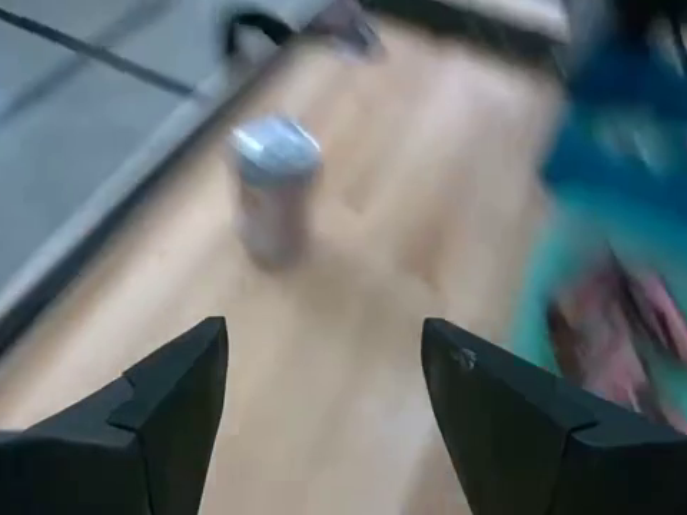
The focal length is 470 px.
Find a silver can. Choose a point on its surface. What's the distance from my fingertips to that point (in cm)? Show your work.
Where the fingertips would meet: at (330, 342), depth ≈ 11.0 cm
Silver can: at (276, 150), depth ≈ 33.3 cm
Ahead = object depth - fingertip depth = 33.3 - 11.0 = 22.3 cm
Right of the fingertips ≈ -1.8 cm
Down from the fingertips ≈ -9.8 cm
Straight-line distance = √(ahead² + right² + down²) = √(22.3² + (-1.8)² + (-9.8)²) = 24.4 cm
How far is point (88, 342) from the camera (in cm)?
38.1
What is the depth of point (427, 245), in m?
0.442
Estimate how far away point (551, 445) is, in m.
0.063
